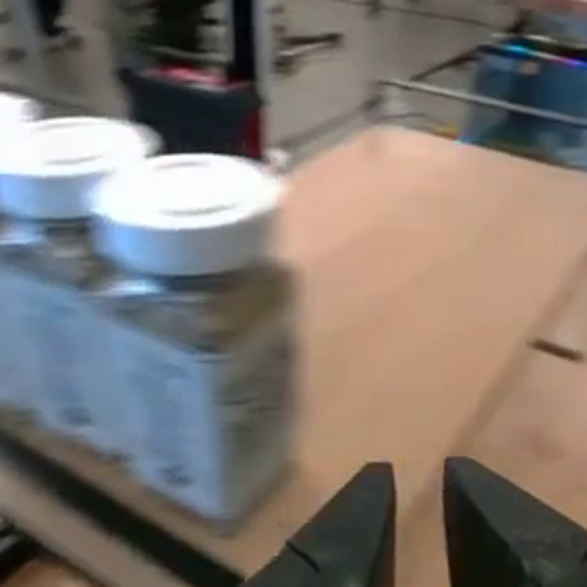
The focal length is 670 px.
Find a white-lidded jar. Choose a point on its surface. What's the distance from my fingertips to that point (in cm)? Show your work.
Where the fingertips would meet: pixel (411, 488), depth ≈ 11.0 cm
White-lidded jar: pixel (200, 301), depth ≈ 16.8 cm
Ahead = object depth − fingertip depth = 16.8 − 11.0 = 5.8 cm
Right of the fingertips ≈ -4.7 cm
Down from the fingertips ≈ -3.6 cm
Total distance = √(ahead² + right² + down²) = √(5.8² + (-4.7)² + (-3.6)²) = 8.3 cm
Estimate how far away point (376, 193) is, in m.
0.423
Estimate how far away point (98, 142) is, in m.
0.189
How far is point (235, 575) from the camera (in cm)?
20.6
